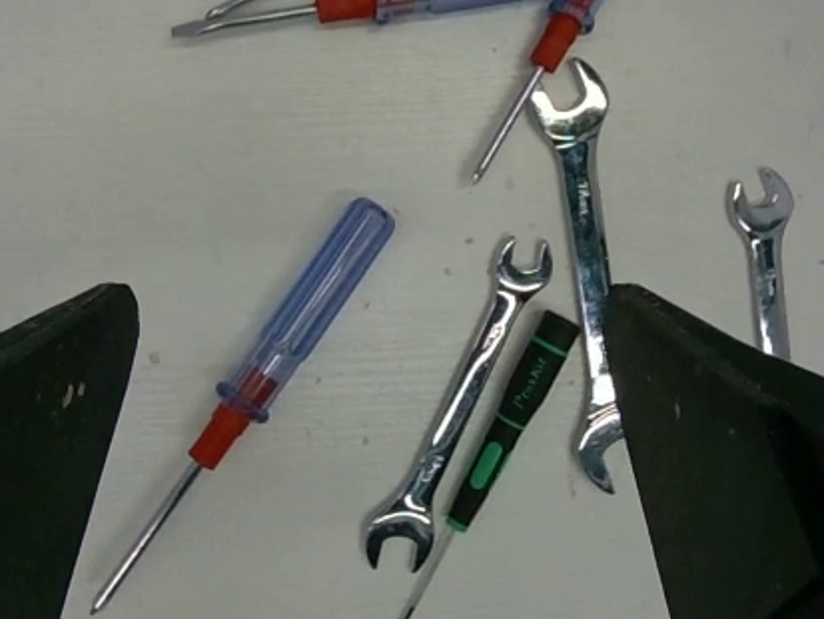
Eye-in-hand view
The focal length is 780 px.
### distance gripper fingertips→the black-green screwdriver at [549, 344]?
About 183 mm

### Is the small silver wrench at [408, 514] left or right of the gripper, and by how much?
Right 10 mm

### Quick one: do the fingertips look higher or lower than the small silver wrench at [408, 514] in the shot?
Higher

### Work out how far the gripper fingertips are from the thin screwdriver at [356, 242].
About 153 mm

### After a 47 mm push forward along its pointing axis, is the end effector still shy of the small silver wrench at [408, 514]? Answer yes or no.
No

